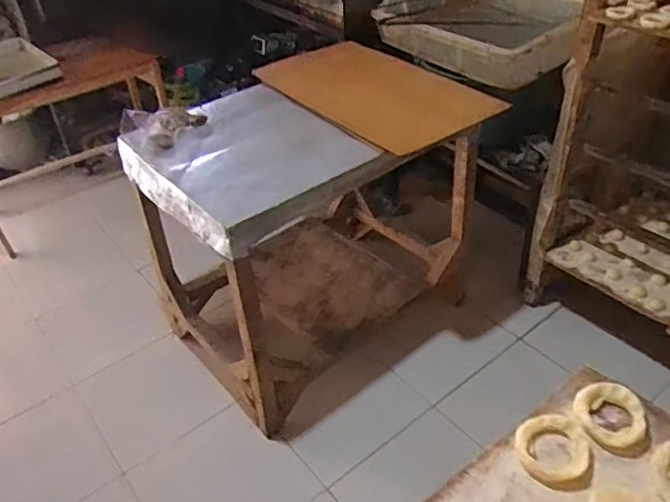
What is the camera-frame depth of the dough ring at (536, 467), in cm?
55.9
